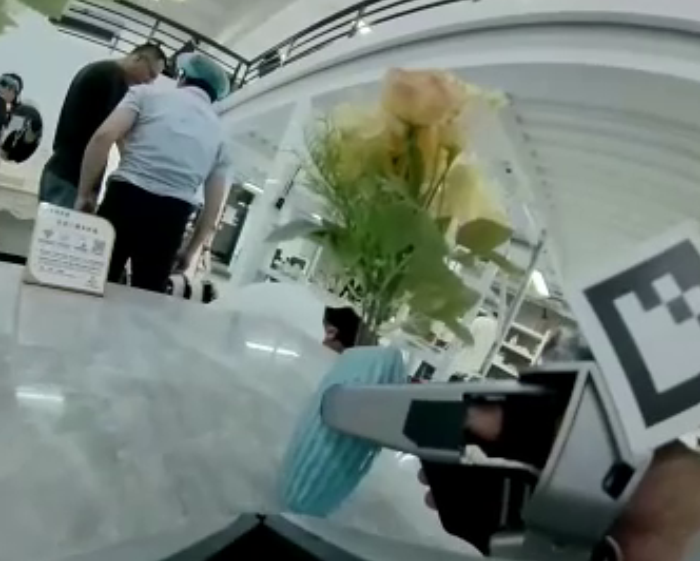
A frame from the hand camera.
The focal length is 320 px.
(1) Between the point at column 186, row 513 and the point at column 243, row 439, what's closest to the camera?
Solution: point at column 186, row 513
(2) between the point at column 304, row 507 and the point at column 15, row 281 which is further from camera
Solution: point at column 15, row 281
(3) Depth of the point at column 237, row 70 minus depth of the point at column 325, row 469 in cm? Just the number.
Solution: 415.0
